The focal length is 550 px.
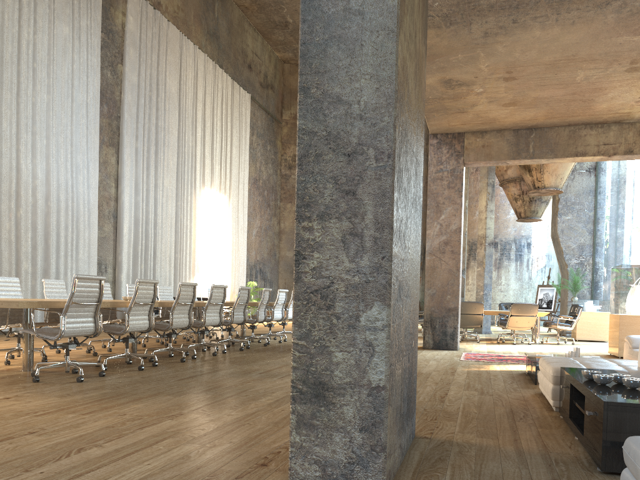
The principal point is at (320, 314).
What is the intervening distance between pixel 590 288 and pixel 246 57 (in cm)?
1504

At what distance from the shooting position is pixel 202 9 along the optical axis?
17.8 meters

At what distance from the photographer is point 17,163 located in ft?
35.4

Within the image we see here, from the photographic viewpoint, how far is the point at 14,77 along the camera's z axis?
10.6 meters

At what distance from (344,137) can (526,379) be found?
4.65 m

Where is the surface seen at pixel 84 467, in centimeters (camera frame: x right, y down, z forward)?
(-114, 74, 265)

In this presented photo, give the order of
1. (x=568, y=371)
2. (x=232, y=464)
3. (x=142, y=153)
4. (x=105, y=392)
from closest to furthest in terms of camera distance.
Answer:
(x=232, y=464) < (x=568, y=371) < (x=105, y=392) < (x=142, y=153)

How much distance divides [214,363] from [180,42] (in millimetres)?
13019

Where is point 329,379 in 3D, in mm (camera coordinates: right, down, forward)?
(40, 290, 2435)

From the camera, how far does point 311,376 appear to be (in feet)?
8.07

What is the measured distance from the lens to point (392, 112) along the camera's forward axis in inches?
92.0

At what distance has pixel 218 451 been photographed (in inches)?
117

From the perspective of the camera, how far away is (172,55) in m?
15.9

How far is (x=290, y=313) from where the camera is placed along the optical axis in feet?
37.5

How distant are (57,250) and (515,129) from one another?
9515 millimetres

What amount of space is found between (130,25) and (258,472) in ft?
48.2

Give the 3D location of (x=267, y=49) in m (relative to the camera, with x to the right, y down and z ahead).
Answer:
(-2.22, -11.11, 23.07)

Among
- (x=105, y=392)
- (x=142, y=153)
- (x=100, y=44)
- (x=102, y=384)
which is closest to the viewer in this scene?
(x=105, y=392)

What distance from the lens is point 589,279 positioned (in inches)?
590

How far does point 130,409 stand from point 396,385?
2282 mm

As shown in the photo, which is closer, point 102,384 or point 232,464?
point 232,464

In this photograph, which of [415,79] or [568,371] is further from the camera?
[568,371]

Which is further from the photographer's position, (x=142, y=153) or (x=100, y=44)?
(x=142, y=153)
